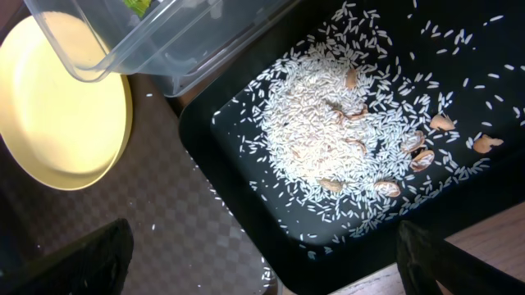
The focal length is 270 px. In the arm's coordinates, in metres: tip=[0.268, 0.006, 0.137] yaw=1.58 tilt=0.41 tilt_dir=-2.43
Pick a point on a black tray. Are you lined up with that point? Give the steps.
Black tray: pixel (472, 200)
Where the gripper would land: (305, 167)
Error right in the picture ≈ 0.120 m
Error up in the picture ≈ -0.014 m
Picture right, in the arm's axes = (cos(yaw), sin(yaw)) = (cos(1.58), sin(1.58)) = (-0.009, 1.000)
Picture up, in the arm's axes = (-sin(yaw), cos(yaw)) = (-1.000, -0.009)
Move = error right × picture right + error up × picture up = 0.120 × (-0.009, 1.000) + (-0.014) × (-1.000, -0.009) = (0.013, 0.120) m
New position = tip + move = (0.268, 0.006) + (0.013, 0.120) = (0.281, 0.126) m
Length of the move = √(0.013² + 0.120²) = 0.121 m
Lined up (within 0.02 m)? 0.121 ≥ 0.02, so no
